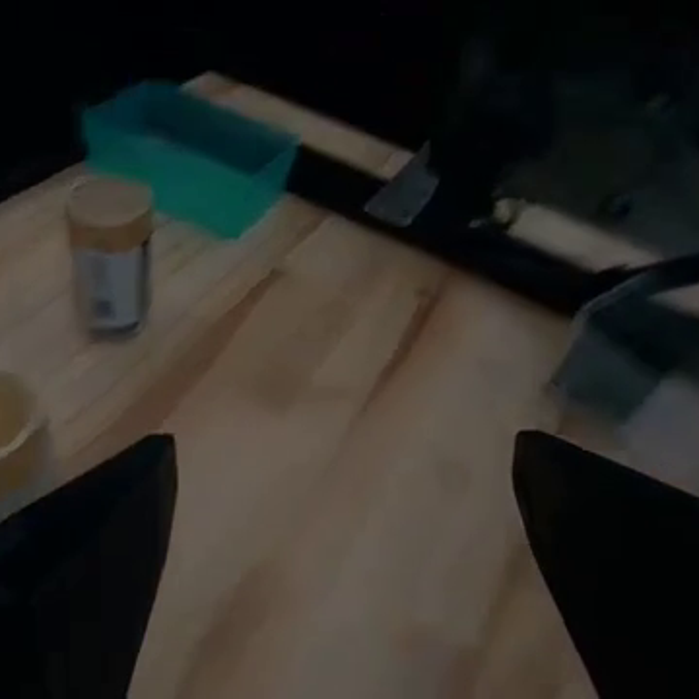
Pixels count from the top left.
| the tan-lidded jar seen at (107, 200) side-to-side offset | left: 5.4 in |
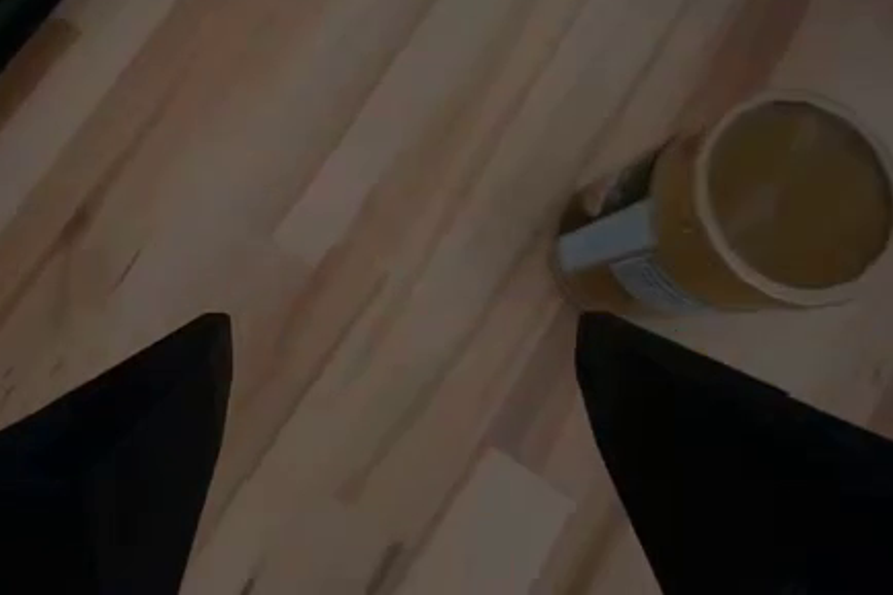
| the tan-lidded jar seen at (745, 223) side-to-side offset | right: 3.6 in |
